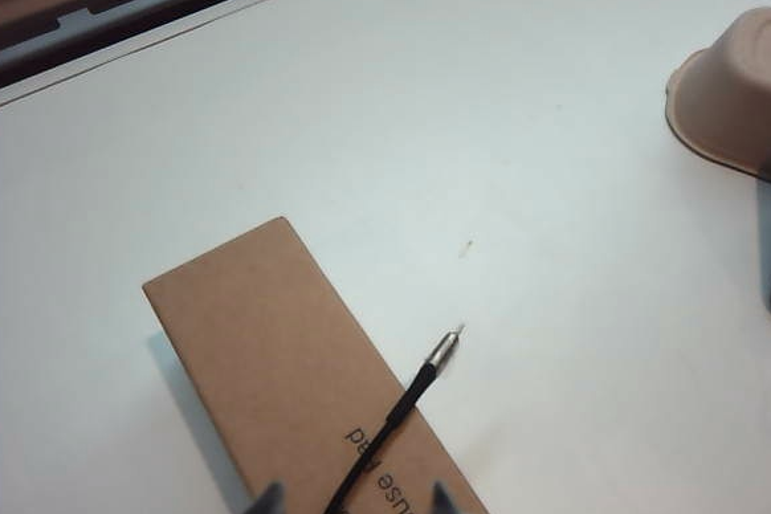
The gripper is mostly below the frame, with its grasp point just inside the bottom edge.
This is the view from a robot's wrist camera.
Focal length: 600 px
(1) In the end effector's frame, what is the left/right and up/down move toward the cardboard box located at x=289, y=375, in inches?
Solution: Move 1.6 in to the left and 2.7 in down.
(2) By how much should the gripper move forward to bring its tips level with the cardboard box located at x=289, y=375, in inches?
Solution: 4.5 in along the approach axis.
